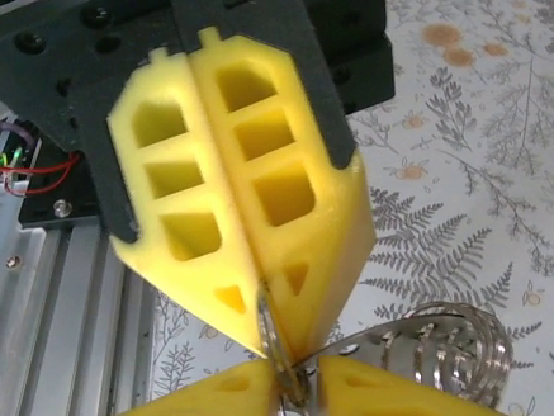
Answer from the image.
Depth reading at the spot at pixel x=334, y=116, in centimeters? No need to be exact.

~9 cm

Guess how far the spot at pixel x=107, y=116 is from the lens. Measure in centimeters. No need to be exact.

~10 cm

What depth would a depth sensor at the camera report for the spot at pixel x=13, y=84, in centimeters? No need to be exact.

~12 cm

What is the distance between the camera and the spot at pixel x=223, y=108, in centimeters? No need to be exact.

~10 cm

Tell me the distance from the viewpoint to the spot at pixel x=245, y=305. Measure in centimeters. No need to be exact.

~9 cm

